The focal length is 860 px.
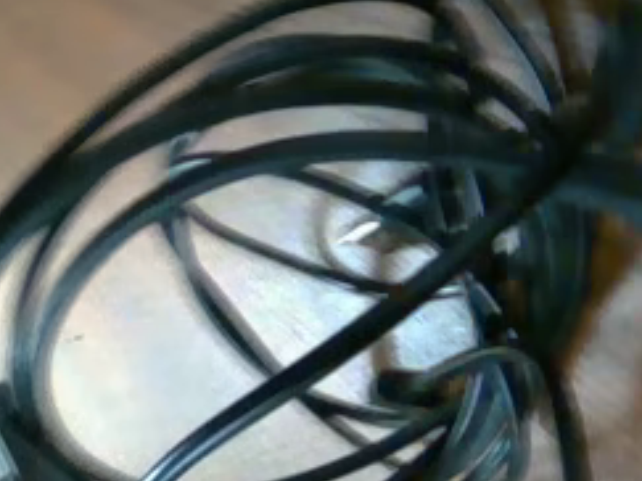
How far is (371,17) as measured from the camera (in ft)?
0.672

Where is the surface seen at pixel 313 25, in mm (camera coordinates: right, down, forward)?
(-3, -53, 222)

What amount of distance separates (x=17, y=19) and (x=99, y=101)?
0.344 ft

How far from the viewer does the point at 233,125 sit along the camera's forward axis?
0.852 ft

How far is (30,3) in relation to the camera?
0.384 metres

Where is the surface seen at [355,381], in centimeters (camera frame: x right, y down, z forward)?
(0.8, 3.8, 23.4)

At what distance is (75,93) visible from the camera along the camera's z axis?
36.2 centimetres

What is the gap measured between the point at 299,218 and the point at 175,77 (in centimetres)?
7.5

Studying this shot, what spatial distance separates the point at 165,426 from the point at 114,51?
15.2 centimetres

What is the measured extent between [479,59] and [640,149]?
1.52 inches

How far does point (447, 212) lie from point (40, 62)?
0.264 meters

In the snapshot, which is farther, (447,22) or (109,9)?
(109,9)

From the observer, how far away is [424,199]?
0.647 feet

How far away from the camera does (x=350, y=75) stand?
0.680 feet

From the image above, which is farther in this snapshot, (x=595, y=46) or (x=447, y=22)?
(x=447, y=22)

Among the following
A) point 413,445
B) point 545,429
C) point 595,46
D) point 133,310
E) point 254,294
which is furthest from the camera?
point 133,310

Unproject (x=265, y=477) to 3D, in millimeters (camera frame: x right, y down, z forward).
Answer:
(-19, 78, 284)

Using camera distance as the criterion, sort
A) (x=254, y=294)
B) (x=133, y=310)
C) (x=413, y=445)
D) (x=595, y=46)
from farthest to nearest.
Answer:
(x=133, y=310)
(x=254, y=294)
(x=413, y=445)
(x=595, y=46)

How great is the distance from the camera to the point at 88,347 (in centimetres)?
40.5

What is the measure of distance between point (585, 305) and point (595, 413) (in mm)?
21

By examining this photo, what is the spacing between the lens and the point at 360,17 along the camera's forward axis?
0.208 m

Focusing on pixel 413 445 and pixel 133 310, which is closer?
pixel 413 445

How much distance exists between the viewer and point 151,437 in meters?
0.361
